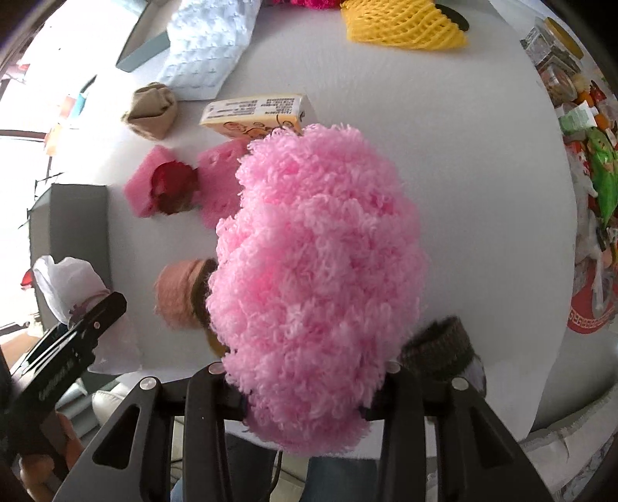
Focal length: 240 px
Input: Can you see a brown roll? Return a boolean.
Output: true
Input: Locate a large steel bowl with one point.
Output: no large steel bowl in view
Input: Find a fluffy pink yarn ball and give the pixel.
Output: x=317, y=278
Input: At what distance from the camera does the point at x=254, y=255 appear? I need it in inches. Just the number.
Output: 3
